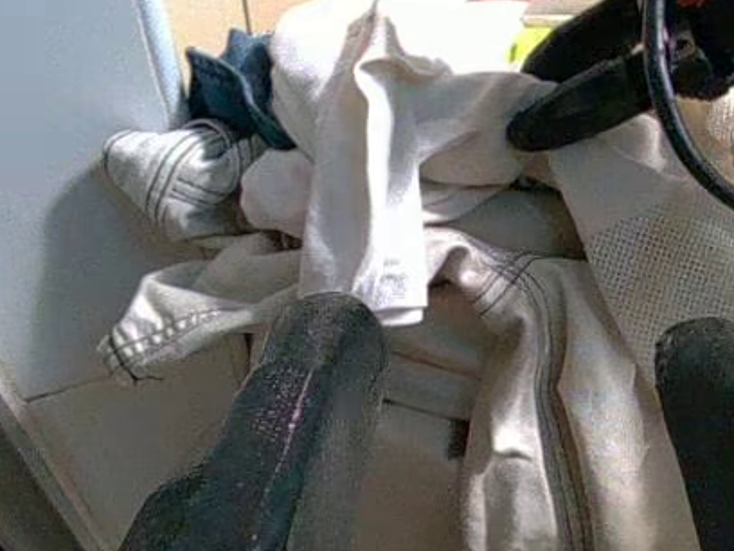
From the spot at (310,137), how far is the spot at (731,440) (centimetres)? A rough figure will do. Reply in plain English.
The Euclidean distance from the spot at (310,137) to the spot at (731,440) measures 26 centimetres.
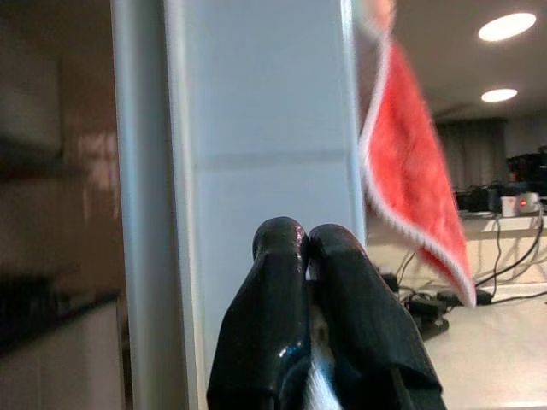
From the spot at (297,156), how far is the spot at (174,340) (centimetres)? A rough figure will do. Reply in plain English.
The Euclidean distance from the spot at (297,156) to the spot at (174,340) measures 18 centimetres.
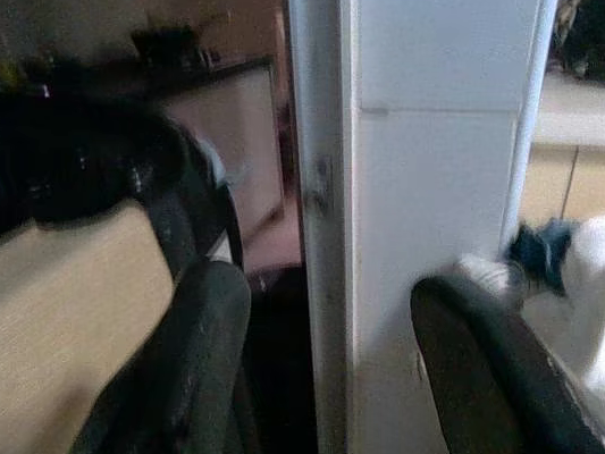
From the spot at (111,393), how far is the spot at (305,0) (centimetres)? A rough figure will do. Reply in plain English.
The Euclidean distance from the spot at (111,393) to the spot at (305,0) measures 35 centimetres.
